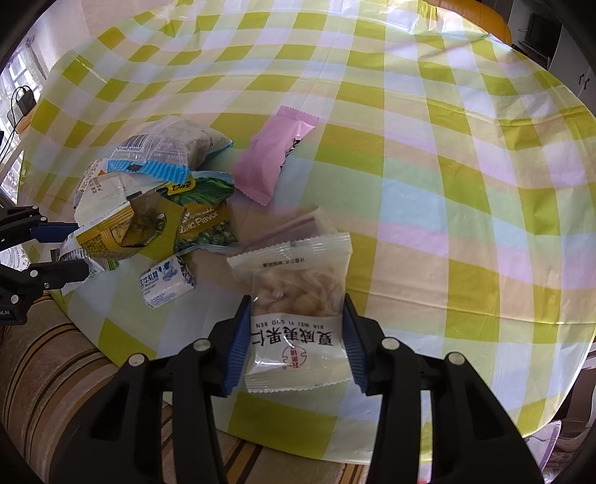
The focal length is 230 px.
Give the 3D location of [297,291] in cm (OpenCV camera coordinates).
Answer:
(0.0, 2.3, 11.4)

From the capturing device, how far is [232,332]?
8.7 cm

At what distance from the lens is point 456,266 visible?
0.442 ft

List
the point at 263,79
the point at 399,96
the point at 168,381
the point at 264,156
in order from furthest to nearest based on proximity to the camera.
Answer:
1. the point at 263,79
2. the point at 399,96
3. the point at 264,156
4. the point at 168,381

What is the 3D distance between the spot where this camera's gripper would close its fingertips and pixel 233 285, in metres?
0.041

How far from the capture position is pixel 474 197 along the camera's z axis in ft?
0.526

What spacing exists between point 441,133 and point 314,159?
15.6cm

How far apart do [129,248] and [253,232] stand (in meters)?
0.085

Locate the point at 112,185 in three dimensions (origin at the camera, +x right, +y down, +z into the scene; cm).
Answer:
(-11.0, -3.6, 10.1)

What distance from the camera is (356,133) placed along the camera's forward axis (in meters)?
0.190

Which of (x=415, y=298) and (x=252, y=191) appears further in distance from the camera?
(x=252, y=191)

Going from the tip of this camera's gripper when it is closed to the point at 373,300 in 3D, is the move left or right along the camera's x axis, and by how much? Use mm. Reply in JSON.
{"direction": "right", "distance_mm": 44}

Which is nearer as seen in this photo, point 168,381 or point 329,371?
point 168,381

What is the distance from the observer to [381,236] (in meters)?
0.145

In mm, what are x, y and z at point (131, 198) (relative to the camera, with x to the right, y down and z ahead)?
(-95, -27, 105)

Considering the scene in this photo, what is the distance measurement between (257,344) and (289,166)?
130mm

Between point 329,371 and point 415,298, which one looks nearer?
point 329,371

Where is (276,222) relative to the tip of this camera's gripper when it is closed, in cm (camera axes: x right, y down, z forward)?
(-1.5, -5.1, 2.0)

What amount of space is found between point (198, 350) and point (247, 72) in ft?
1.134

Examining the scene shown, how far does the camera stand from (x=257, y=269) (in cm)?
12.1

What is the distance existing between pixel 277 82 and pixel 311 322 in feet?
0.921

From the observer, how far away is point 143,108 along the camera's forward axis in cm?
23.9

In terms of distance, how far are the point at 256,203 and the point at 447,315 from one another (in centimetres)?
15.0

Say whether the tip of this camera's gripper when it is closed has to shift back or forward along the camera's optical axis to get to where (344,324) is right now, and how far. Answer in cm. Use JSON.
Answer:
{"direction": "back", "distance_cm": 2.6}

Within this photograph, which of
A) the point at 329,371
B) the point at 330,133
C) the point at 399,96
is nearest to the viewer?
the point at 329,371

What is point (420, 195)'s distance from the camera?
6.31 inches

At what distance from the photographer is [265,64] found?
0.265 meters
